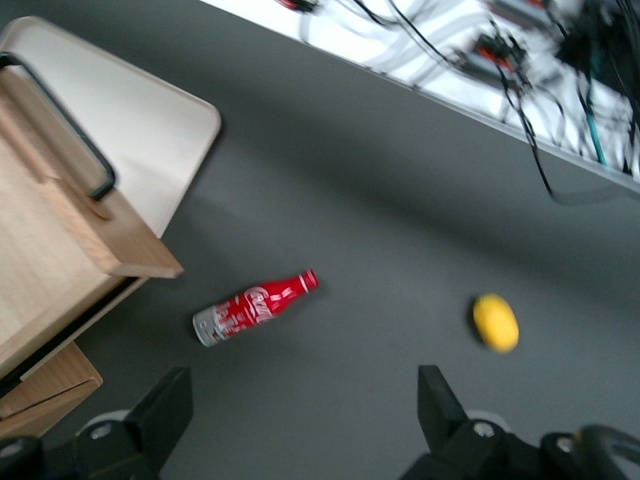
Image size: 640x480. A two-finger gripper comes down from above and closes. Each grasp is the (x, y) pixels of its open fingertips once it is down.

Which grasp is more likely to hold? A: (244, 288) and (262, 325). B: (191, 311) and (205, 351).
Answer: A

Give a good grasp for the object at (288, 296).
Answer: [[249, 282], [268, 326]]

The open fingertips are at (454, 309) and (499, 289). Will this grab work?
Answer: No

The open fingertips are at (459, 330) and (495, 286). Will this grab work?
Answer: No

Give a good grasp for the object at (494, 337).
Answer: [[467, 333], [517, 311]]

